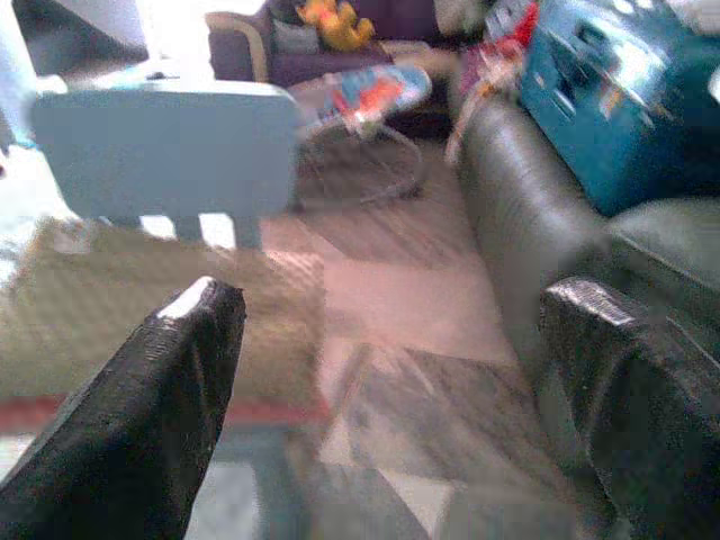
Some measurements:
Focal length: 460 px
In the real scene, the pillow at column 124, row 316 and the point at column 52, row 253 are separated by 16.3 centimetres, point to point.
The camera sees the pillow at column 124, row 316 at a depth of 61.3 centimetres.
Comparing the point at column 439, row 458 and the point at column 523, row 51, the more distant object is the point at column 523, row 51.
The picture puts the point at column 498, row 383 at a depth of 106.3 centimetres.
